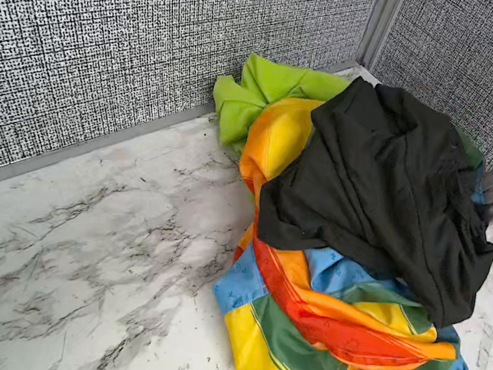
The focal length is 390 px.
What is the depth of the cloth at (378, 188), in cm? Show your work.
True size ≈ 20.0 cm
Opposite edges: (303, 152), (486, 240)
Apparent size = √((486 − 303)² + (240 − 152)²) = 203 px
Distance = focal length × true size ÷ apparent size = 390 × 20.0 ÷ 203 = 38.4 cm
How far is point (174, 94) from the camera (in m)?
0.581
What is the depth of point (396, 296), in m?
0.368
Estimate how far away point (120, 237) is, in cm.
42.4
